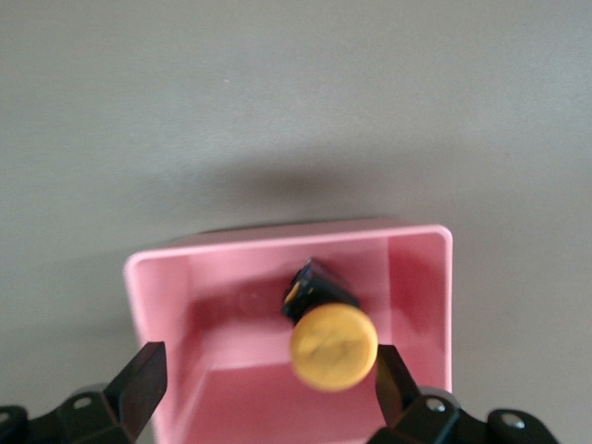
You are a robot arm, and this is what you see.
### Which way to the yellow button from the tool tip, left or right?
Right.

### Which way to the pink box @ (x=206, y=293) from the tool tip, left or right?
Left.

### Along the approach axis only, how far from the fingertips to the pink box?
Approximately 7.0 centimeters.

